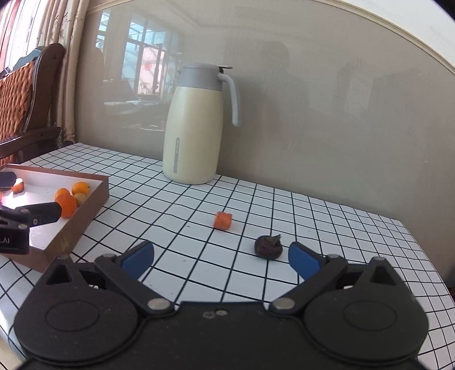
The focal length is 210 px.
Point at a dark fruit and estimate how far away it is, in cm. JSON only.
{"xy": [267, 247], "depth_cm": 29.2}
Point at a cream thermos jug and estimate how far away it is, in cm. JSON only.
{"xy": [195, 117], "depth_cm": 42.1}
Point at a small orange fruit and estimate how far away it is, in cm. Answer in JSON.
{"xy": [81, 186], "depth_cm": 33.1}
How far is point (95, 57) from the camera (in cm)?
54.9
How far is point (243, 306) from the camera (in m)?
0.057
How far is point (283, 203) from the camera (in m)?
0.478
